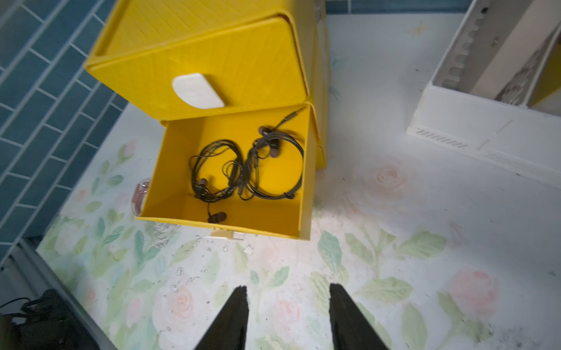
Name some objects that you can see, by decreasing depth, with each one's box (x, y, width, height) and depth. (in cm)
1. yellow drawer box: [138, 104, 179, 135]; 25.4 cm
2. black wired earphones: [190, 107, 115, 116]; 24.8 cm
3. yellow drawer box: [85, 0, 239, 120]; 14.1 cm

